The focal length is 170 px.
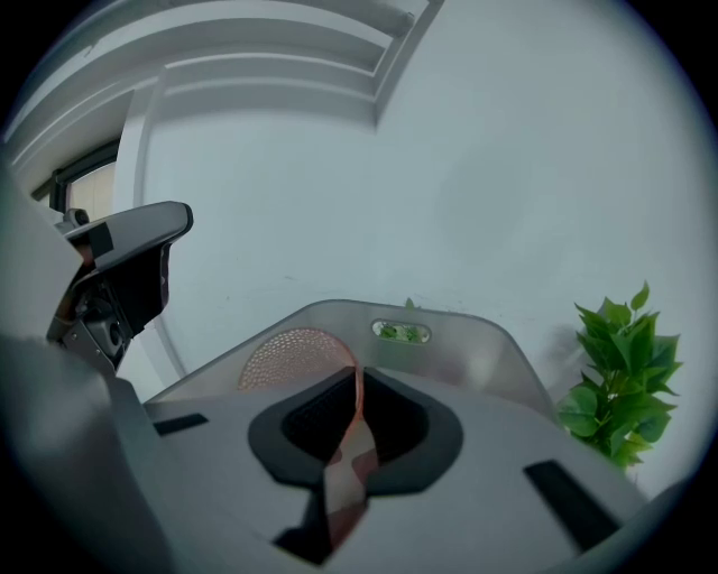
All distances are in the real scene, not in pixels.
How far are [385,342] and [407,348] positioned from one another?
0.03m

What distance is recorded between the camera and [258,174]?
484mm

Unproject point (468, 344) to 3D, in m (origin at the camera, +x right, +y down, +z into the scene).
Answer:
(0.137, 0.081, 0.185)

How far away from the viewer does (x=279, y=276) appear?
23.68 inches

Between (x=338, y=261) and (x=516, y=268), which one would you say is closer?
(x=516, y=268)

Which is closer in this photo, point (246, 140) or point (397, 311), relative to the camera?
point (397, 311)

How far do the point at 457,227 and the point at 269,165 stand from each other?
2.114 ft

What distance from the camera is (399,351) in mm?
237

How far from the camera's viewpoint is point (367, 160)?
0.65 metres

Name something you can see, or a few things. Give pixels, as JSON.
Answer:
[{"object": "cup", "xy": [291, 357]}]

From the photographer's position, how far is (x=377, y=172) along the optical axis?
0.66 meters

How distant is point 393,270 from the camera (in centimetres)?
66.1

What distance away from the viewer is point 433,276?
1.581 ft

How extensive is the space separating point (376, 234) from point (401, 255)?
0.632 feet

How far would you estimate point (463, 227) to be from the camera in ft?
1.23

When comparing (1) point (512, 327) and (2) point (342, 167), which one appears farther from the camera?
(2) point (342, 167)

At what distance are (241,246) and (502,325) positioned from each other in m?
0.80

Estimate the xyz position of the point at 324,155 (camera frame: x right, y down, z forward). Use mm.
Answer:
(-139, -495, 568)
